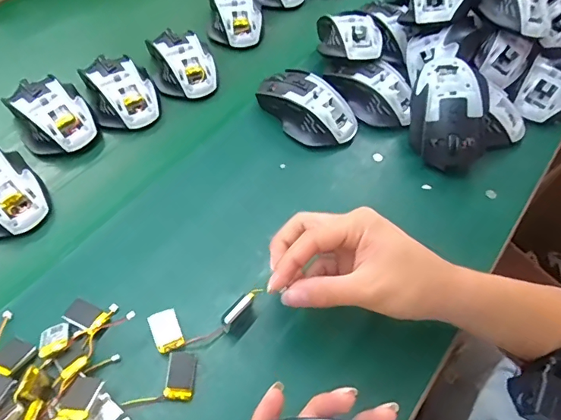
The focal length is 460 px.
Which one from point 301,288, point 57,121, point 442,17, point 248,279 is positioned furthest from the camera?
point 442,17

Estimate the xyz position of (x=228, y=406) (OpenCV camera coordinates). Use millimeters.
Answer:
(-38, 146, 337)

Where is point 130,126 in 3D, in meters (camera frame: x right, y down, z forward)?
(-0.161, -0.090, 0.489)

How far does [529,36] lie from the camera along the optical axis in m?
0.51

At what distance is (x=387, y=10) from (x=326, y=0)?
5.35 inches

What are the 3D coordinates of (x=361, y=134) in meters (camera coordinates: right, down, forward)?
(0.088, -0.082, 0.496)

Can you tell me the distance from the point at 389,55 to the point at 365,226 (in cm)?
32.3

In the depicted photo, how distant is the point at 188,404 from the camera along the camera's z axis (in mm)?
330

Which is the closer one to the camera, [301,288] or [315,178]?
[301,288]

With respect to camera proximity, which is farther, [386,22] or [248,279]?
[386,22]

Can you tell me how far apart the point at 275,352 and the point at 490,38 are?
1.374 feet

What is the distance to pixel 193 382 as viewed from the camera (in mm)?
336

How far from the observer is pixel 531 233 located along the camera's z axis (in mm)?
1172

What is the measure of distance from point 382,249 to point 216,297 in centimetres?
15.0

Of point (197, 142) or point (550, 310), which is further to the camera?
point (197, 142)

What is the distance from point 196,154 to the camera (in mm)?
479

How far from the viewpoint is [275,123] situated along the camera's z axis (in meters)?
0.50

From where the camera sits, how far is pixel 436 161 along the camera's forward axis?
46.6cm

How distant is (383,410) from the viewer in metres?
0.28

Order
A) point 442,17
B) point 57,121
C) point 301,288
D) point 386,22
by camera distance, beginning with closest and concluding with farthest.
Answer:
1. point 301,288
2. point 57,121
3. point 442,17
4. point 386,22

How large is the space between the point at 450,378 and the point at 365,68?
1.182ft

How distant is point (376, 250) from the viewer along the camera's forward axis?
1.008 feet

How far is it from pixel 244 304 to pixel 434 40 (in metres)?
0.37
